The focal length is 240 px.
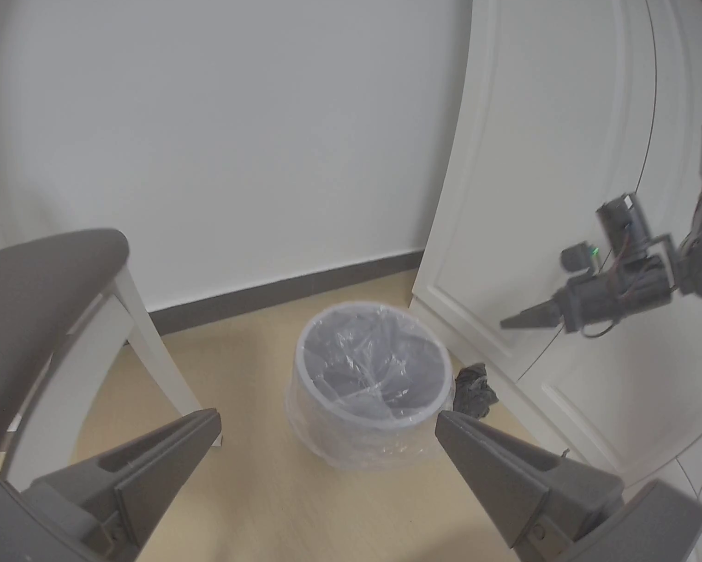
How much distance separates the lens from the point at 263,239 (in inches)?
23.94

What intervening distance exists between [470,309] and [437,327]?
5.67 inches

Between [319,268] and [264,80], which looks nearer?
[264,80]

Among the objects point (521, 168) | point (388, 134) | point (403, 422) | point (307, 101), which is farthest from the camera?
point (388, 134)

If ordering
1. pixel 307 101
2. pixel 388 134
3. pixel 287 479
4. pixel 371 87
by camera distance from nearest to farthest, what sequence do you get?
pixel 287 479 < pixel 307 101 < pixel 371 87 < pixel 388 134

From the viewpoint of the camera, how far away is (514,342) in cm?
49.0

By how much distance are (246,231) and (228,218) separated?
59 mm

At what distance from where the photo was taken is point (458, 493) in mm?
351

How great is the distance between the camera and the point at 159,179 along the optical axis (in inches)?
15.37

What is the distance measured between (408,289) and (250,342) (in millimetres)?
611

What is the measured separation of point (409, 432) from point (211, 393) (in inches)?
17.59

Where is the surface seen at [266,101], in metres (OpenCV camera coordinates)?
(-0.174, -0.398, 0.434)

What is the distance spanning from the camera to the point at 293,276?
2.382ft

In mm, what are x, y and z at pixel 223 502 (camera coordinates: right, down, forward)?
(-219, 393, 280)

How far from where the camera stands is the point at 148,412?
0.374m

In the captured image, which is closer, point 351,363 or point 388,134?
point 351,363

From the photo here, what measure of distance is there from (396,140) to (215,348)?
2.615ft

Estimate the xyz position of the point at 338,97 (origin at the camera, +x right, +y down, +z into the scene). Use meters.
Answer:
(-0.022, -0.457, 0.510)

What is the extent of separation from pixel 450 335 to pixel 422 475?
38.9 cm

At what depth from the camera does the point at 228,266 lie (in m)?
0.588

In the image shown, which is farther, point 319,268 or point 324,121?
point 319,268

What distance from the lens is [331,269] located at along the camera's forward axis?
0.796 meters

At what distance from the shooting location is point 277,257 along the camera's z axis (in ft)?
2.170
